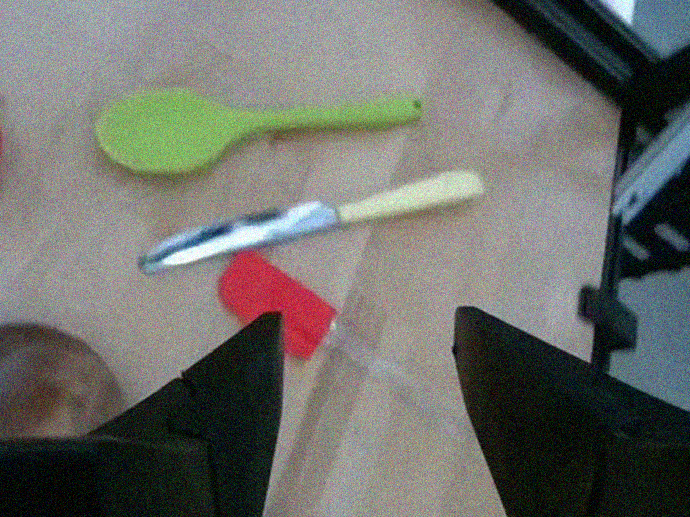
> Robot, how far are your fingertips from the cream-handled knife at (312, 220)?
That's about 169 mm.
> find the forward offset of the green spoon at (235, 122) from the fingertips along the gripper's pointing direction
Roughly 168 mm.
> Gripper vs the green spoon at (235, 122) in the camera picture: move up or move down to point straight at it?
I'd say up.
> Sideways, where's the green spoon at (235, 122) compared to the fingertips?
Something like 53 mm to the left.
